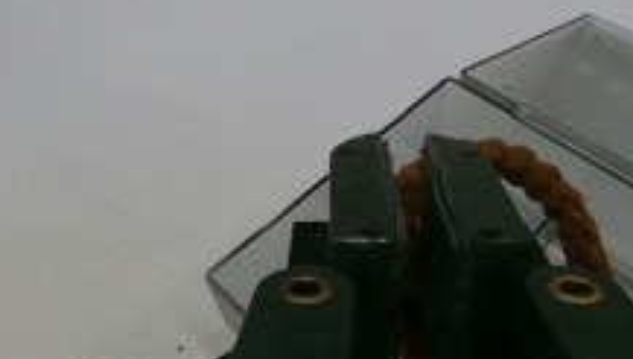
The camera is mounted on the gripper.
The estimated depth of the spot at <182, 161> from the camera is 0.288 m.
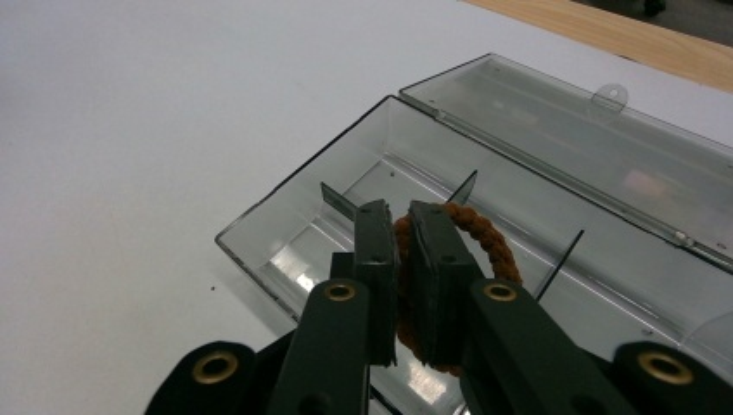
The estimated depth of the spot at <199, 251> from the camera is 0.212 m.
